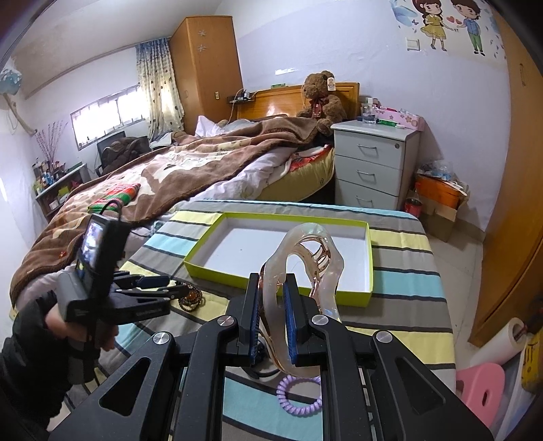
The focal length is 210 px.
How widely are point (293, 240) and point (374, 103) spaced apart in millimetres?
1423

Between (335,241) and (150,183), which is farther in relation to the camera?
(150,183)

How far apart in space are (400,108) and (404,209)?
66.6 centimetres

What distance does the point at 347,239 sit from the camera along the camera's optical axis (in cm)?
35.1

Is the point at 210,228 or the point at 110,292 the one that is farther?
the point at 210,228

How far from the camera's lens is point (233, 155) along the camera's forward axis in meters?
1.058

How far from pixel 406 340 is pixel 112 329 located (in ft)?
1.083

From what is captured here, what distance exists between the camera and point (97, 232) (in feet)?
0.480

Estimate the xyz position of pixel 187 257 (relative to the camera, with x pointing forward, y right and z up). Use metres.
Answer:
(0.320, -0.134, -0.048)

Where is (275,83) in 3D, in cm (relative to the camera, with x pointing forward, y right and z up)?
(166.6, 5.7, 138.7)

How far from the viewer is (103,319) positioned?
0.440 ft

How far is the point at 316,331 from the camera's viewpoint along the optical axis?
0.071m

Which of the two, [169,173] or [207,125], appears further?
[207,125]

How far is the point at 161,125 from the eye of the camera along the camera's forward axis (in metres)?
2.260

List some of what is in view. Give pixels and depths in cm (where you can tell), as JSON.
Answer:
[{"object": "brown blanket", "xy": [169, 169], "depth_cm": 99.0}, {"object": "lime-green box", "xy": [368, 251], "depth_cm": 28.9}, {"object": "pink stool", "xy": [481, 390]}, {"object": "white nightstand", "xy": [373, 169], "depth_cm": 91.7}, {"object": "wooden wardrobe", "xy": [509, 237]}]

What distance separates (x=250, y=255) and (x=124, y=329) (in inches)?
9.88

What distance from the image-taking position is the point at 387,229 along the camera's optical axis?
1.174 feet

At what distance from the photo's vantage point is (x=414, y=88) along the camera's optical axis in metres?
0.828
